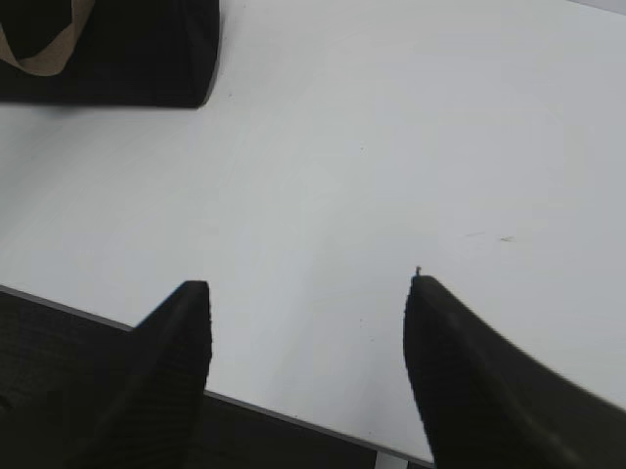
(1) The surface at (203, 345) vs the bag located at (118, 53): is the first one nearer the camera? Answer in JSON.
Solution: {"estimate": true}
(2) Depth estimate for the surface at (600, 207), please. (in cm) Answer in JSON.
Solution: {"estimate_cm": 42.5}
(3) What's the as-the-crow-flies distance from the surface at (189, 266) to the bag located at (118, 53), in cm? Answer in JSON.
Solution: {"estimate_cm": 18.9}
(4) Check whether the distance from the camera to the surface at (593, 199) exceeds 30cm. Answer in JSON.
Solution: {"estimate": true}
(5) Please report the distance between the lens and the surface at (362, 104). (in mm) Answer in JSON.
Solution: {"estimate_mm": 476}
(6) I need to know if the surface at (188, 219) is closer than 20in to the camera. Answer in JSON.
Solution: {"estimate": true}
